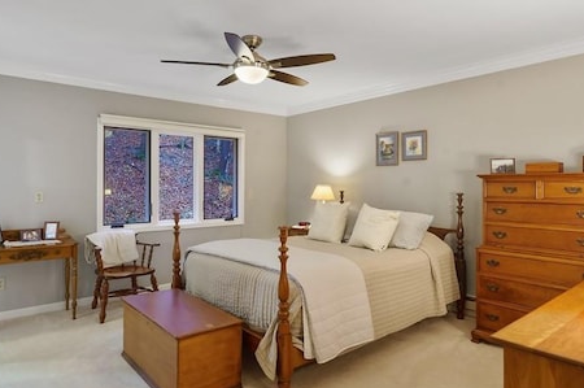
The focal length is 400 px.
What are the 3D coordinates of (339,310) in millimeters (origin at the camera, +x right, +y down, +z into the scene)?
(314, 770, 2667)

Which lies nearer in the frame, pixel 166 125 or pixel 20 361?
pixel 20 361

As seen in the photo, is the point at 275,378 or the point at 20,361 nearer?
the point at 275,378

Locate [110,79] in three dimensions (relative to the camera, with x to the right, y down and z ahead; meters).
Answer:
(-1.94, -1.23, 4.33)

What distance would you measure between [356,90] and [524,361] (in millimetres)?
4033

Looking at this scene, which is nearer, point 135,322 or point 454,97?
point 135,322

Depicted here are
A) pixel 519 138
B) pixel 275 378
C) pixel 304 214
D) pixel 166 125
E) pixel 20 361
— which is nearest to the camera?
pixel 275 378

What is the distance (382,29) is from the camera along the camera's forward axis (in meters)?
2.96

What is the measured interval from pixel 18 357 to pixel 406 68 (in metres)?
4.11

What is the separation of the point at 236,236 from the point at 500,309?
3338 mm

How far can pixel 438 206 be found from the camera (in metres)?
4.21

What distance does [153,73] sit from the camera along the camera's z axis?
4.10m

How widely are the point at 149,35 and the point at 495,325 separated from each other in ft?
11.6

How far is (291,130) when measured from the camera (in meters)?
5.95

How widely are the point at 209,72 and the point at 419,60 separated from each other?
2029 millimetres

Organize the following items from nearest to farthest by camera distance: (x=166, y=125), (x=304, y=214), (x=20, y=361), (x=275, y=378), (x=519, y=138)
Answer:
(x=275, y=378) < (x=20, y=361) < (x=519, y=138) < (x=166, y=125) < (x=304, y=214)

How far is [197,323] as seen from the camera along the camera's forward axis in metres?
2.51

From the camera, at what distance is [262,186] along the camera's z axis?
227 inches

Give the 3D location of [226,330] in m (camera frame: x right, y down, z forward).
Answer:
(-0.40, 0.84, 2.49)

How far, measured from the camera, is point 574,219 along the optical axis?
114 inches

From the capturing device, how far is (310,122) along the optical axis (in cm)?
562

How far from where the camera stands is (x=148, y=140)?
4.78 metres

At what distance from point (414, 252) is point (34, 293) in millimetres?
3718
